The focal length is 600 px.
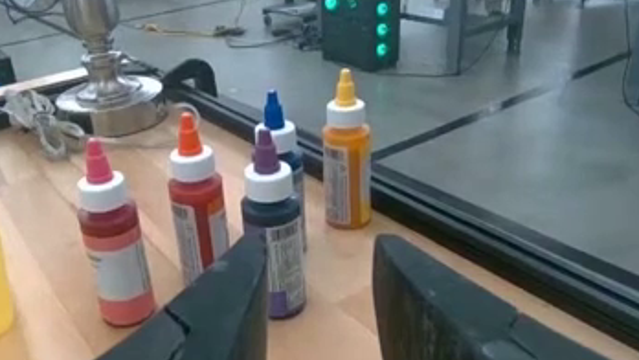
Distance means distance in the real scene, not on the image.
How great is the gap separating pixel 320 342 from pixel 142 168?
299 mm

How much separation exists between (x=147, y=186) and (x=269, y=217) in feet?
0.792

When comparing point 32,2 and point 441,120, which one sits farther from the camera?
point 32,2

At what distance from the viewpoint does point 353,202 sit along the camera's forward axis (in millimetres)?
457

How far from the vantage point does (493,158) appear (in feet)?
9.540

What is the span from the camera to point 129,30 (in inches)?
184.74

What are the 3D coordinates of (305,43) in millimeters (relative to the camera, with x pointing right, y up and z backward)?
(-118, 1060, -4605)

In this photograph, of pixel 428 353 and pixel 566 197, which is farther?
pixel 566 197

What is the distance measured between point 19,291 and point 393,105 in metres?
3.253

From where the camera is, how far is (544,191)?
260.7cm

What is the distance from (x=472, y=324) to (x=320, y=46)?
458.1 centimetres

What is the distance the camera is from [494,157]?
2.907m

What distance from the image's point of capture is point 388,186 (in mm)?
490

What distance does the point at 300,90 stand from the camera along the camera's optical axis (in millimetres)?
3753

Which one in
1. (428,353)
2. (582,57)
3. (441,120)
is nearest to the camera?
(428,353)

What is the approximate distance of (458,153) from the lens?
295.7cm

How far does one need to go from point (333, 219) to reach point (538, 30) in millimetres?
4901

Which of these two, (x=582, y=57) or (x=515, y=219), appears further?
(x=582, y=57)

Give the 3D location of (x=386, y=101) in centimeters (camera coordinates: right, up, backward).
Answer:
(38.9, 46.7, -361.0)

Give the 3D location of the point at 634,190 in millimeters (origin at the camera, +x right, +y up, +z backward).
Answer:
(1300, -42, -2609)

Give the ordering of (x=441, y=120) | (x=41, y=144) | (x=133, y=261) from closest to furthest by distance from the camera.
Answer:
(x=133, y=261)
(x=41, y=144)
(x=441, y=120)

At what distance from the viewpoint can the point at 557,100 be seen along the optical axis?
3578 mm

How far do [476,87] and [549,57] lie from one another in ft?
2.706
